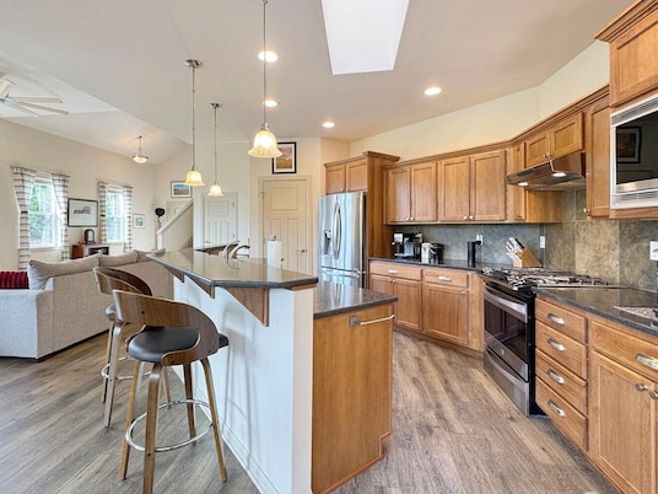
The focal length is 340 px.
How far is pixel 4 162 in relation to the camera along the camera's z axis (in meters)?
5.77

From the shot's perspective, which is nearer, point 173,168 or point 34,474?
point 34,474

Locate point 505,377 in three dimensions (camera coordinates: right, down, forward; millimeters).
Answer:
(1371, 1017, 2793)

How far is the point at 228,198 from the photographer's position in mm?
6687

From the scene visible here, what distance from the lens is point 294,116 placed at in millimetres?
4392

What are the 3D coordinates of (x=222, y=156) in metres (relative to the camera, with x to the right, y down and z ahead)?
(-2.15, -1.83, 6.63)

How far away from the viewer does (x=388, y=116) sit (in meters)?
4.42

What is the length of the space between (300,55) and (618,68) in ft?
7.06

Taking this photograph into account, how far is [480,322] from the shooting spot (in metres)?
3.49

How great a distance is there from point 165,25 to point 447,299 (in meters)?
3.56

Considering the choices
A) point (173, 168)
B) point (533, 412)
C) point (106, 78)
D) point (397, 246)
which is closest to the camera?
point (533, 412)

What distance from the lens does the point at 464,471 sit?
1924mm

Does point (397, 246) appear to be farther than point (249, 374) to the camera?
Yes

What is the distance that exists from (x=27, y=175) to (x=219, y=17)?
248 inches

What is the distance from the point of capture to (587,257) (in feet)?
9.28

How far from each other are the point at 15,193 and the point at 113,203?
2460 mm

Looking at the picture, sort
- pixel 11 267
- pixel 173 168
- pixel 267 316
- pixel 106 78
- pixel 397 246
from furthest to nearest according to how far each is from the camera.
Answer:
pixel 173 168, pixel 11 267, pixel 397 246, pixel 106 78, pixel 267 316

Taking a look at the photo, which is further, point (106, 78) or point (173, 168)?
point (173, 168)

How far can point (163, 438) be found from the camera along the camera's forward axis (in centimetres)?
209

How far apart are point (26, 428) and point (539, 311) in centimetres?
343

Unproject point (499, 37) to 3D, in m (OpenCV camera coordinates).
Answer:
(1.27, -1.58, 2.54)

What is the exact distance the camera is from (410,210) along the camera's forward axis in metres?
4.43

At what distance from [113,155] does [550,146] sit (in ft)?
30.3
